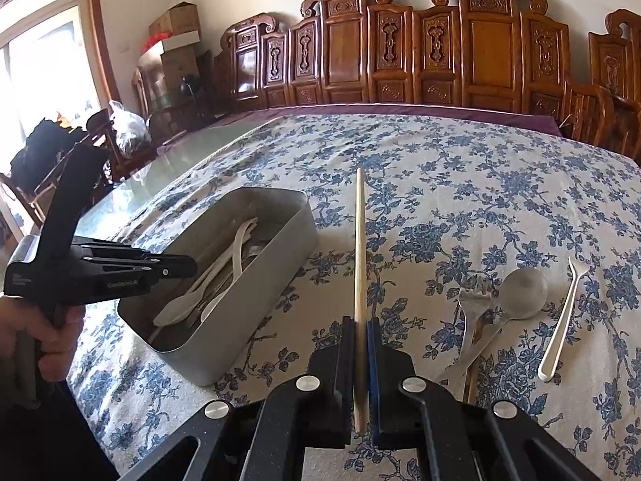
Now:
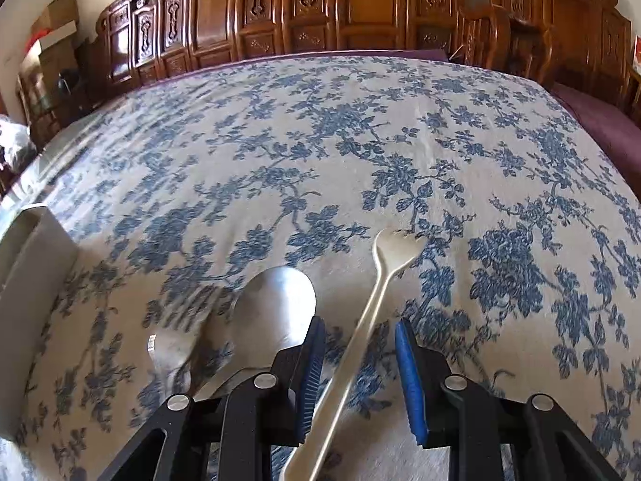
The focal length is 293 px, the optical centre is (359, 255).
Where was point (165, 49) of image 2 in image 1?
[296, 78]
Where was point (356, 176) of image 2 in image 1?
[541, 225]
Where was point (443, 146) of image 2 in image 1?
[582, 212]
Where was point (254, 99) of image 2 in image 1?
[441, 152]
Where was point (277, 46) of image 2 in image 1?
[407, 94]
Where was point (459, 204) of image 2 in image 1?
[596, 249]
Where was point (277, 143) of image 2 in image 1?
[484, 194]
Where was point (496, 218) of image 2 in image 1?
[615, 259]
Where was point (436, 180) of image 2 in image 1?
[583, 234]
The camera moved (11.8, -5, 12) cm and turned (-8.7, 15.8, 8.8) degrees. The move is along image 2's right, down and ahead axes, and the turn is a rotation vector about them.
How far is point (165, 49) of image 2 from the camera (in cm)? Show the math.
In image 1: (296, 78)
Lens distortion: too large to triangulate
Depth ≈ 93.1 cm
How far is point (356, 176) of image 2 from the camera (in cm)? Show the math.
In image 1: (541, 225)
Lens distortion: too large to triangulate
Depth ≈ 20.8 cm
